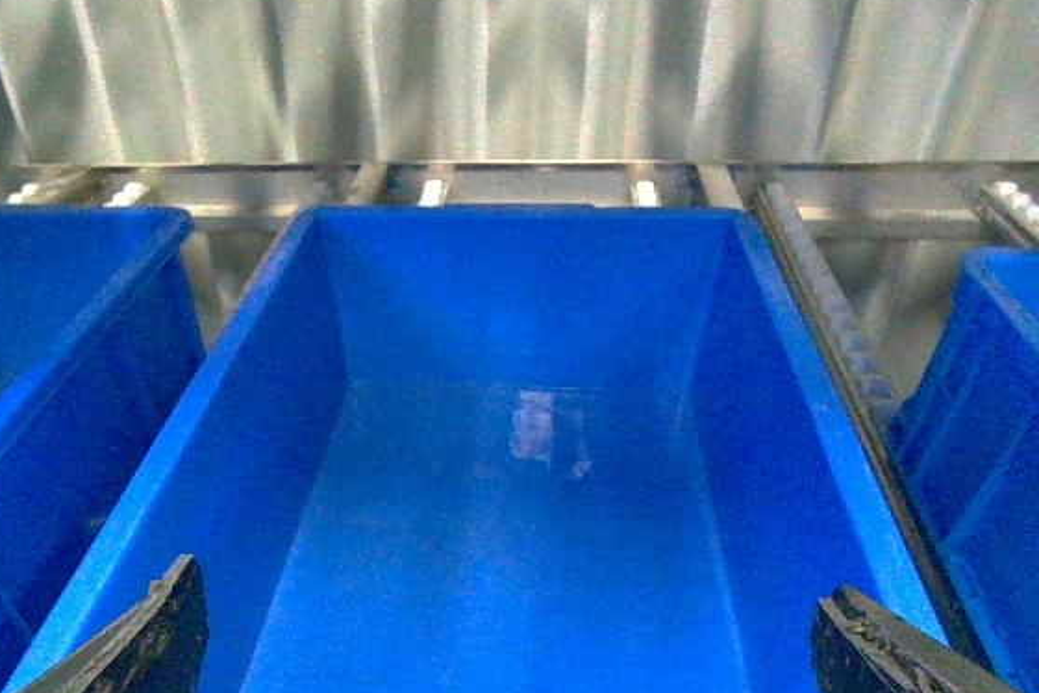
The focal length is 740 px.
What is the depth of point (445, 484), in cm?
60.7
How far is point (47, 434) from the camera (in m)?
0.428
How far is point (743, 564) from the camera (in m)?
0.489
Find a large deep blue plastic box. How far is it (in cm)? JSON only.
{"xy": [513, 478], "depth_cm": 61.1}
